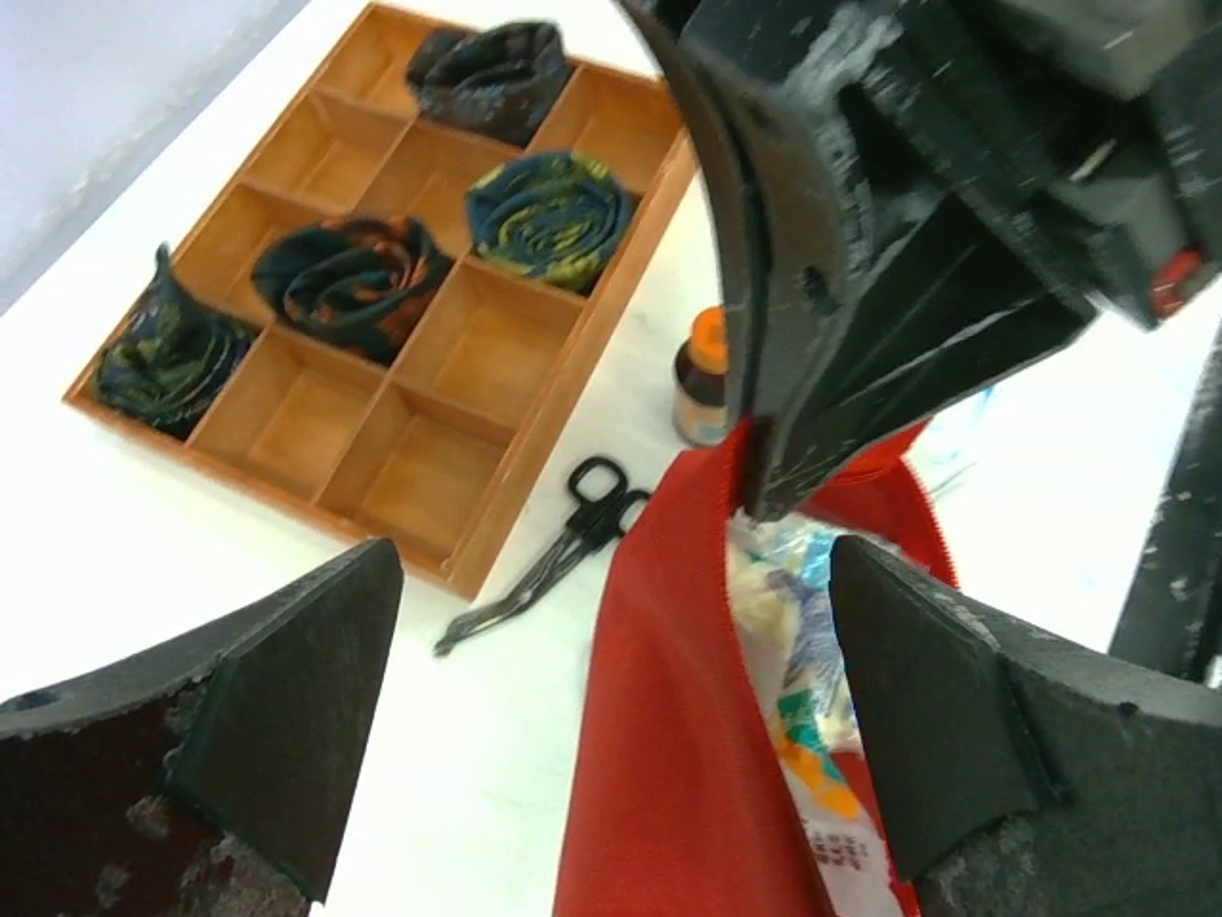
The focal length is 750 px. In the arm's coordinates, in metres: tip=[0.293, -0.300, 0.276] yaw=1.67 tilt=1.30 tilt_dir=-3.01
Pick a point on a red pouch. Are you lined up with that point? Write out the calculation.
Red pouch: at (684, 826)
Spot straight below the gripper: (621, 583)
Offset right in the image ≈ 0.013 m
Offset up in the image ≈ -0.051 m
Image right, in the arm's axes = (cos(yaw), sin(yaw)) = (cos(1.67), sin(1.67)) = (-0.099, 0.995)
Image up, in the arm's axes = (-sin(yaw), cos(yaw)) = (-0.995, -0.099)
Move = offset right × image right + offset up × image up = 0.013 × (-0.099, 0.995) + (-0.051) × (-0.995, -0.099) = (0.049, 0.018) m
Goal = tip + move = (0.293, -0.300) + (0.049, 0.018) = (0.342, -0.282) m
Distance to move = √(0.049² + 0.018²) = 0.052 m
Lined up (within 0.02 m)? 0.052 ≥ 0.02, so no
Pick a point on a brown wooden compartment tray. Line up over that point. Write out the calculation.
Brown wooden compartment tray: at (422, 449)
Spot straight below the gripper: (621, 583)
Offset right in the image ≈ -0.138 m
Offset up in the image ≈ 0.141 m
Image right, in the arm's axes = (cos(yaw), sin(yaw)) = (cos(1.67), sin(1.67)) = (-0.099, 0.995)
Image up, in the arm's axes = (-sin(yaw), cos(yaw)) = (-0.995, -0.099)
Move = offset right × image right + offset up × image up = -0.138 × (-0.099, 0.995) + 0.141 × (-0.995, -0.099) = (-0.127, -0.151) m
Goal = tip + move = (0.293, -0.300) + (-0.127, -0.151) = (0.166, -0.451) m
Distance to move = √((-0.127)² + (-0.151)²) = 0.197 m
Already lined up (within 0.02 m)? 0.197 ≥ 0.02, so no
